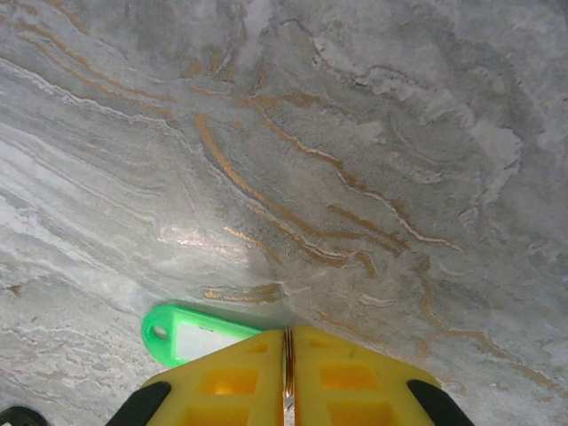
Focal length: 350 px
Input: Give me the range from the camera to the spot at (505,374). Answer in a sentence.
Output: The camera is 0.095 m from the spot at (505,374).
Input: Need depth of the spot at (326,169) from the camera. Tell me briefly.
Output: Looks like 0.084 m.
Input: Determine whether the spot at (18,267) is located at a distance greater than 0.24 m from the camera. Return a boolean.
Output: false
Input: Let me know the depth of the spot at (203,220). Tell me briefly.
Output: Somewhere near 0.094 m.
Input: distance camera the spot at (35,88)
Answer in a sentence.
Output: I'd estimate 0.089 m.
